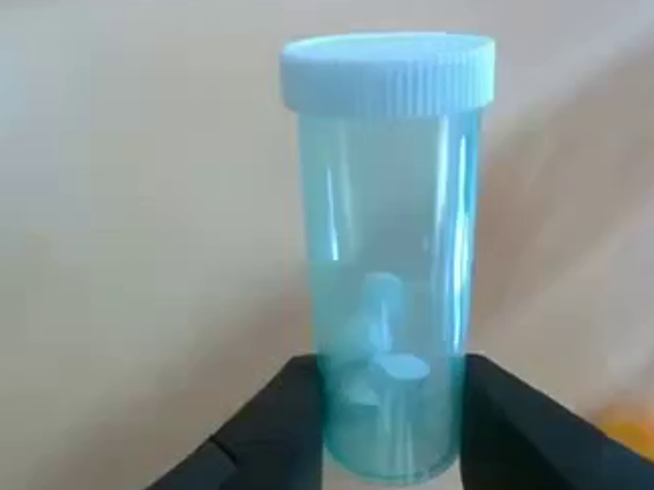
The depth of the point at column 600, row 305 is twenty-one centimetres.
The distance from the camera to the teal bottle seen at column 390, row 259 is eight centimetres.
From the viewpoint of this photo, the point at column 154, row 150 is fifteen centimetres away.
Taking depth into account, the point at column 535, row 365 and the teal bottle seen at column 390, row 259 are thirteen centimetres apart.
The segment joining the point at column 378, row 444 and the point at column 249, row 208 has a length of eight centimetres.
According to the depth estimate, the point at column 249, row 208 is sixteen centimetres from the camera.
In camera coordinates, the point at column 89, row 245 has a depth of fourteen centimetres.
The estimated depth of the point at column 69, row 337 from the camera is fourteen centimetres.
